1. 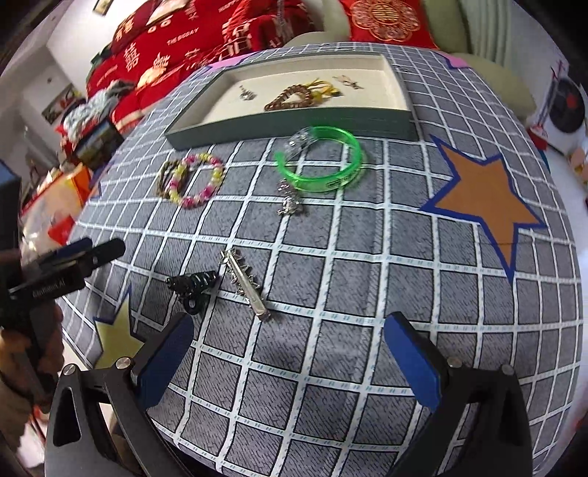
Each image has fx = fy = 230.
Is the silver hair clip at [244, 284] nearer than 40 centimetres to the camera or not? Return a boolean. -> true
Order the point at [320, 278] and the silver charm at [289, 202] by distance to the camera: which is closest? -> the point at [320, 278]
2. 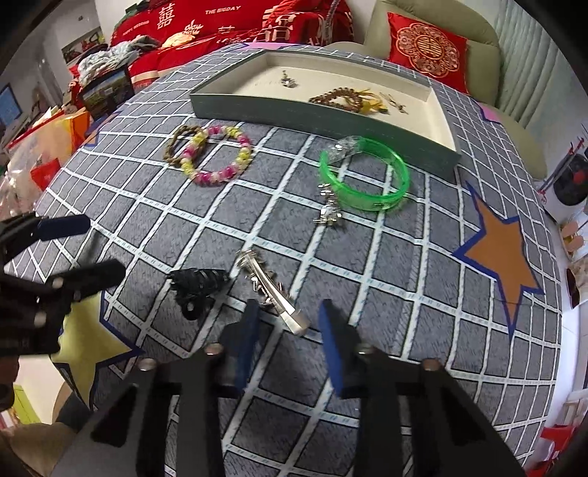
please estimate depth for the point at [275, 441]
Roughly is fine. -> about 9 centimetres
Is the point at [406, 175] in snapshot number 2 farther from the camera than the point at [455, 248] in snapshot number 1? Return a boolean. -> true
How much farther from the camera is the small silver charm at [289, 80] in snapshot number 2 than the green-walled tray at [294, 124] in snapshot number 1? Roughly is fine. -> 5 centimetres
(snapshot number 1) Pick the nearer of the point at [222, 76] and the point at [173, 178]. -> the point at [173, 178]
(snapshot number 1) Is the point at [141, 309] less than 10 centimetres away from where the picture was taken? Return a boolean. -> false
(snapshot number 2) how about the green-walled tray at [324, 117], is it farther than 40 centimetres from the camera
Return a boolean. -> false
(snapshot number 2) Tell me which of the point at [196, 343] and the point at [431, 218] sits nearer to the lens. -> the point at [196, 343]
